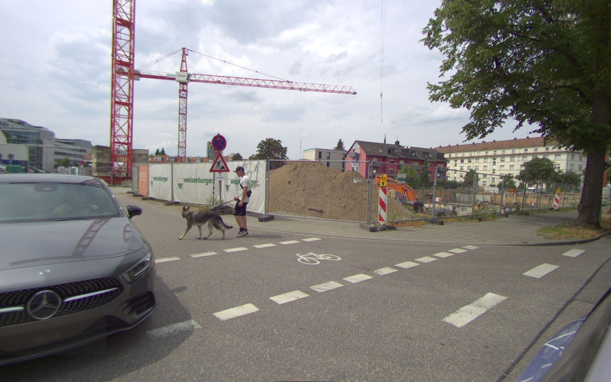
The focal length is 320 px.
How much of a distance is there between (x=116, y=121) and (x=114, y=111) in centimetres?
204

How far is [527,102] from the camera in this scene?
43.9 ft

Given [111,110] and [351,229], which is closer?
[351,229]

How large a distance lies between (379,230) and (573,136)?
945 centimetres

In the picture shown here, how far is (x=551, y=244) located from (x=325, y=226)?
236 inches

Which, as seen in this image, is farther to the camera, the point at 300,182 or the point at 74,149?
the point at 74,149

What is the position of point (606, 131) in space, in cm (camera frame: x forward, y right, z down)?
(1220, 1176, -208)

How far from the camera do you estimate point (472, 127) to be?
17054mm

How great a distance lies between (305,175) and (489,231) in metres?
9.24

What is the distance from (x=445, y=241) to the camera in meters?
8.02

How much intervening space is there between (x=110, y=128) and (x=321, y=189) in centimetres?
3233

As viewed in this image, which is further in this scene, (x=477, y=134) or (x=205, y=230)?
(x=477, y=134)

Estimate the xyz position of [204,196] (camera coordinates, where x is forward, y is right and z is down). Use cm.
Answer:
(1391, -428, 39)

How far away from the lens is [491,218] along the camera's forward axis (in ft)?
45.3

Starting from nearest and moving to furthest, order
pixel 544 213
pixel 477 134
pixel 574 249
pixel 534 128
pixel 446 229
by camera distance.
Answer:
pixel 574 249 < pixel 446 229 < pixel 534 128 < pixel 477 134 < pixel 544 213

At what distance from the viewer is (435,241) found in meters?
7.97

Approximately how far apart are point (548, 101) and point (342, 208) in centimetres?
947

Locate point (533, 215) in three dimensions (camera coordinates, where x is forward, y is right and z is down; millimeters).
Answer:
(16299, 11993, 1401)

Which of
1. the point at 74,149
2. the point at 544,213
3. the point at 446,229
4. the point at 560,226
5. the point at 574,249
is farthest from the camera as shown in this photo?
the point at 74,149

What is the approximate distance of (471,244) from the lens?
7682 mm

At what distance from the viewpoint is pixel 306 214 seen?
11988 mm

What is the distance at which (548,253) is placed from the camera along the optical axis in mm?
7223

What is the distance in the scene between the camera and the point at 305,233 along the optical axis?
8.50 metres
